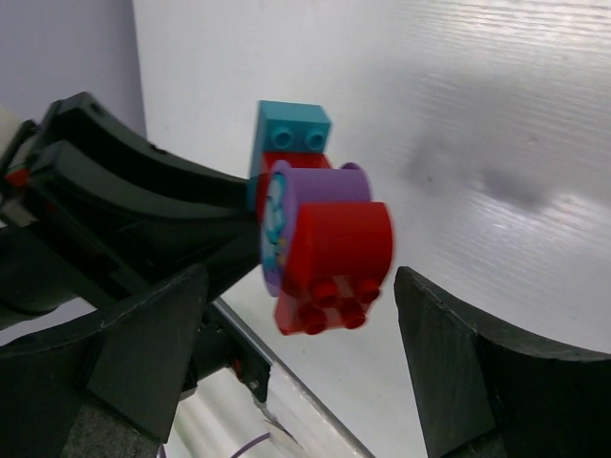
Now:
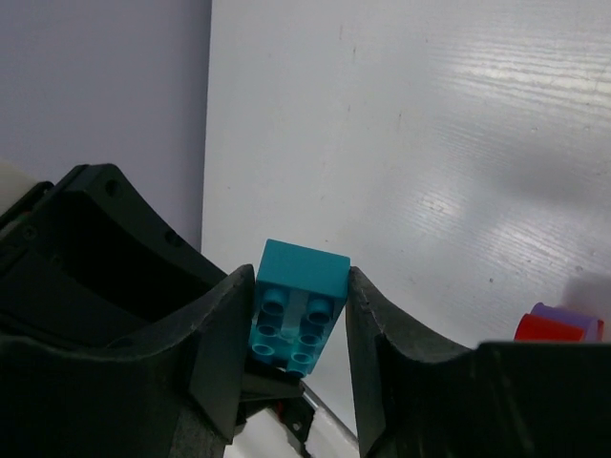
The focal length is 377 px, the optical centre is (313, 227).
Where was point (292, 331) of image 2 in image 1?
moved
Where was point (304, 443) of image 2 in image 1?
[264, 403]
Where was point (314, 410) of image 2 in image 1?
[269, 366]
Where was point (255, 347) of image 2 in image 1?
moved
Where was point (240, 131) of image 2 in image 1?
[169, 58]
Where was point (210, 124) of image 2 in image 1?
[144, 58]
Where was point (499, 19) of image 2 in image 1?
out of view
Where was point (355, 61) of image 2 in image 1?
out of view
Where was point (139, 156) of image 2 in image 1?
hidden
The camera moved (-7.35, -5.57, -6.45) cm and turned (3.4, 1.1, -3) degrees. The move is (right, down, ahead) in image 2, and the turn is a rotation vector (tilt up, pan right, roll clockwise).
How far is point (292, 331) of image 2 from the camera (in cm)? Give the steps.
Match in image 1: it moved, so can't triangulate
Depth by eye ≈ 14.1 cm
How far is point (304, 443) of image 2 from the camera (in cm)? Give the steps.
Match in image 1: (264, 403)
Lens distortion: small
Without the rotation = (264, 403) rotated by (-3.4, -1.1, 3) degrees = (245, 428)
Disparity in x = 245 - 304 = -59 px
Pixels from centre = 245 - 313 = -68 px
Depth = (focal length × move right - pixels from centre × move ahead) / disparity = (377 × (-7.35) - (-68) × (-6.45)) / (-59) = (-2770.95 - 438.6) / (-59) = -3209.55 / (-59) = 54.4 cm
